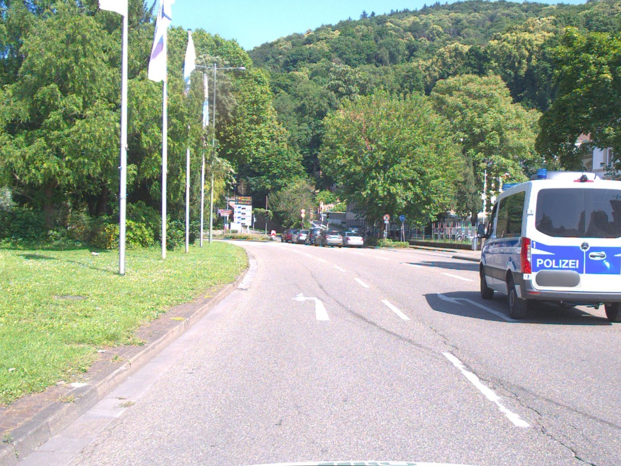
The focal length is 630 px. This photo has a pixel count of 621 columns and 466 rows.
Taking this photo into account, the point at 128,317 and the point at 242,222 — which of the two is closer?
the point at 128,317

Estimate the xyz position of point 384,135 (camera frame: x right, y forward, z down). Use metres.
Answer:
(6.77, 57.37, -8.57)

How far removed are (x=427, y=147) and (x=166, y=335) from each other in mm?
53736

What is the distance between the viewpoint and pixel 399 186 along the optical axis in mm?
57267

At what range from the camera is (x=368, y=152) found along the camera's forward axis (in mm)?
59003

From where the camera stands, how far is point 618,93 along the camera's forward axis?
2086 cm

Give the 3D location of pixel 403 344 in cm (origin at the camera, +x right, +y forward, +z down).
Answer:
(124, 837, 143)

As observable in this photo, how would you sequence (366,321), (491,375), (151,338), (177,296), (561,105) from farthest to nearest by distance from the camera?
(561,105) > (177,296) > (366,321) > (151,338) > (491,375)

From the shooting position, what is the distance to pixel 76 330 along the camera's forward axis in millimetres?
7815

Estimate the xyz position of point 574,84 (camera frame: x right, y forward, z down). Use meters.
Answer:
(9.70, 22.67, -5.22)

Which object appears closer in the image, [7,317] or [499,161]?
[7,317]

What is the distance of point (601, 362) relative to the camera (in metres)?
7.22

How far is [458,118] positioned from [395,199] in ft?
59.5

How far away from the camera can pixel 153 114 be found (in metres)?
26.5

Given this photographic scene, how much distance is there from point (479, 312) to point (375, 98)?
170ft

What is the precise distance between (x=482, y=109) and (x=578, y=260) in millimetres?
68190

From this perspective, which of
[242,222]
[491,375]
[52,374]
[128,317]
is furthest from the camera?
[242,222]

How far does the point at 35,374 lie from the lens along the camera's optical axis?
574 cm

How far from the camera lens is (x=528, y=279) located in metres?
10.1

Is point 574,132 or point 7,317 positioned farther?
point 574,132

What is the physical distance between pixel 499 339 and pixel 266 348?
3267mm

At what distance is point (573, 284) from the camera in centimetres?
985

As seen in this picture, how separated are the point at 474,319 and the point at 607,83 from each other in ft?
48.5
